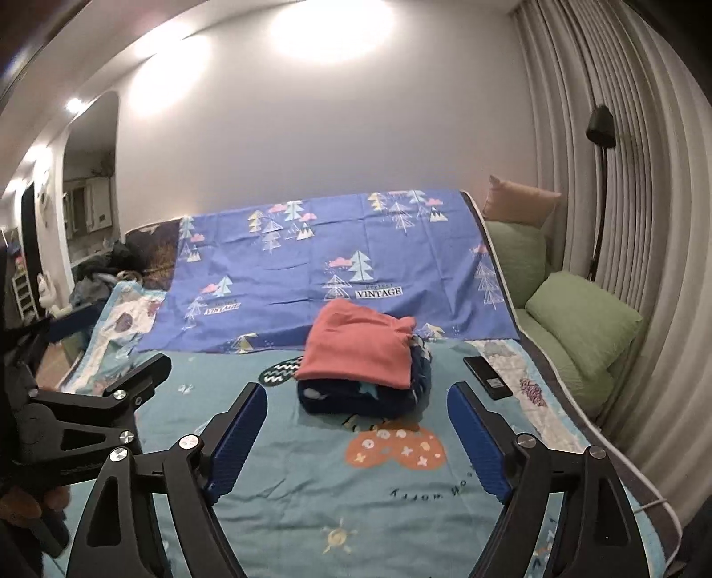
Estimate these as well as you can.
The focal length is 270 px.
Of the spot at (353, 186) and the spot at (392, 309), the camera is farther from the spot at (353, 186).
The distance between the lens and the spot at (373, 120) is 45.0 inches.
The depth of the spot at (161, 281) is 44.4 inches.
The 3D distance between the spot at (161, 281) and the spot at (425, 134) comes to 60.7 inches.
